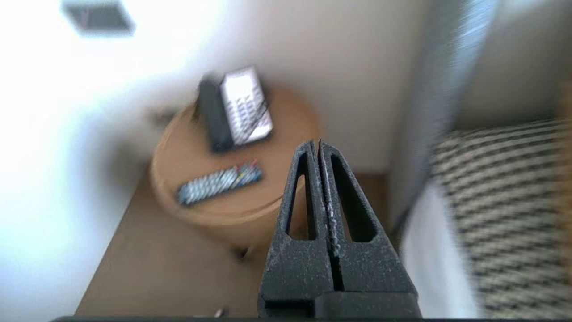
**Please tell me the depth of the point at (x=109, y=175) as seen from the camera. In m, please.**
1.220 metres

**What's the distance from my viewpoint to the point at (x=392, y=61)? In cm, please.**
68.6 centimetres

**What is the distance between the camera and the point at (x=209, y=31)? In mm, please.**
727 millimetres

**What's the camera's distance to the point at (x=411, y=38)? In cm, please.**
63.0 centimetres

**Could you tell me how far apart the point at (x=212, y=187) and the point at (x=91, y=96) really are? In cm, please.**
78.4 centimetres

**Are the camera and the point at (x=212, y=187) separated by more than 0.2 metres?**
Yes

